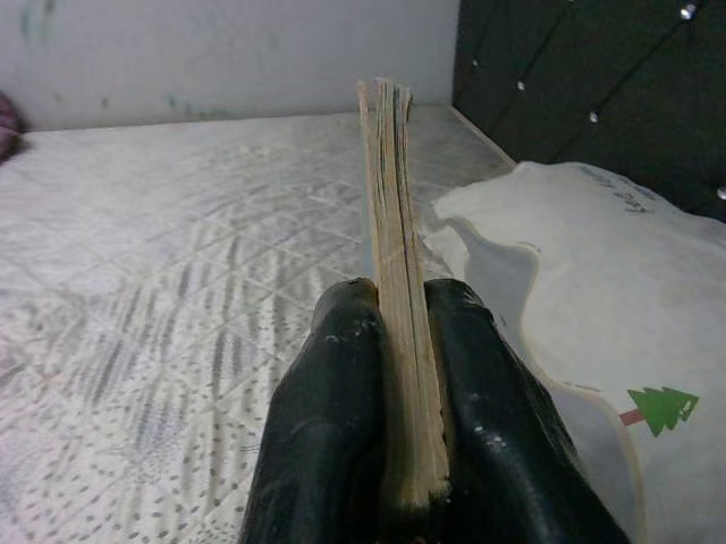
From where the picture was taken, the spot at (x=177, y=500) is about 45.0 cm away.
The camera is separated from the spot at (x=607, y=469) by 38.8 cm.
The estimated depth of the spot at (x=617, y=365) from the camera is 42.0 cm.
The depth of the spot at (x=128, y=462) is 48.4 cm.
The photo places the spot at (x=297, y=147) at a depth of 119.7 cm.
Of the spot at (x=366, y=122) and the spot at (x=230, y=212), the one nearer the lens is the spot at (x=366, y=122).
